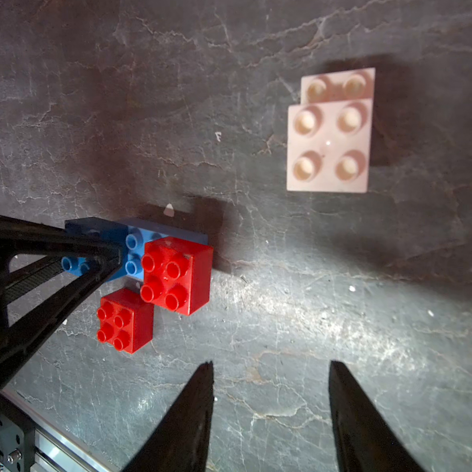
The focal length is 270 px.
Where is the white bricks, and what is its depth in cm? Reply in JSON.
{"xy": [330, 143], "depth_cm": 10.3}
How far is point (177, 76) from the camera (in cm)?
16.7
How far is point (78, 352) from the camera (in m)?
0.24
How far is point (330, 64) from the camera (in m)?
0.14
